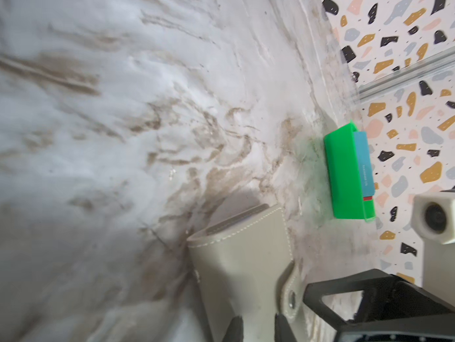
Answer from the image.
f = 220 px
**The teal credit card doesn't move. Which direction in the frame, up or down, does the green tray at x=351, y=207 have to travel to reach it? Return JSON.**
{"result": "up"}

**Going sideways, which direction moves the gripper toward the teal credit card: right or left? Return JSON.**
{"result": "right"}

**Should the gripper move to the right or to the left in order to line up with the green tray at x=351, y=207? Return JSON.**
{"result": "right"}

